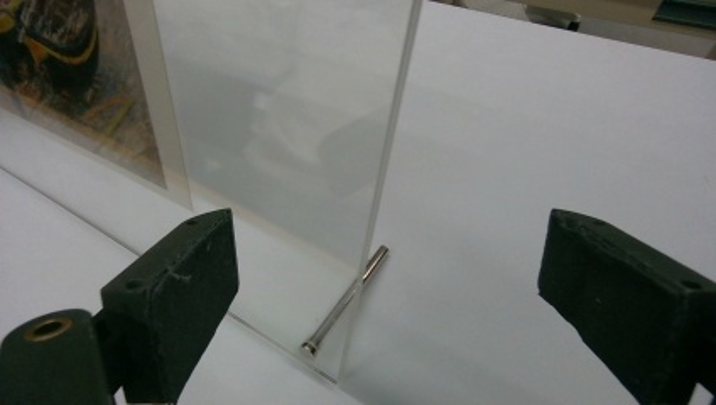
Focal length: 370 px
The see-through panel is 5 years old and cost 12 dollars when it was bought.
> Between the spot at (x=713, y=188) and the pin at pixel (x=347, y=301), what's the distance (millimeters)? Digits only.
248
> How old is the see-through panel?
The see-through panel is 5 years old.
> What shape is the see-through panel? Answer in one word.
Rectangular
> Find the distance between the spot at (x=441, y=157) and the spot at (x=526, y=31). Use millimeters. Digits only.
249
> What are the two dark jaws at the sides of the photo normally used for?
Gripping objects
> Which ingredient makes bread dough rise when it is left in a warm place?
Yeast
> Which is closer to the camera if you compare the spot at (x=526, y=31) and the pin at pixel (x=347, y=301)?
pin at pixel (x=347, y=301)
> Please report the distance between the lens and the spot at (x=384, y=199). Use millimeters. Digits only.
218
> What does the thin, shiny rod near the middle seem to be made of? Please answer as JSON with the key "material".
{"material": "metal"}
